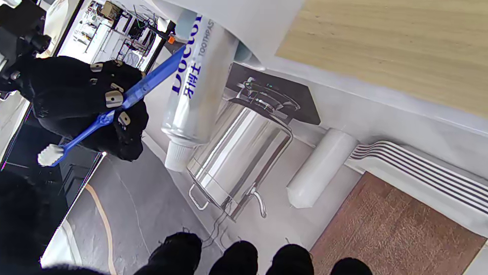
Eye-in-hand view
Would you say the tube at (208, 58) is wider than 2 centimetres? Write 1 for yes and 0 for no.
1
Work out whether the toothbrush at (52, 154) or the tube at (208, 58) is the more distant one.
My answer is the toothbrush.
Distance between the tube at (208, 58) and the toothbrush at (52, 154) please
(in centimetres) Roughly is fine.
22 centimetres or so.
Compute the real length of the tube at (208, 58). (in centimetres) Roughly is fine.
I'd guess 10 centimetres.
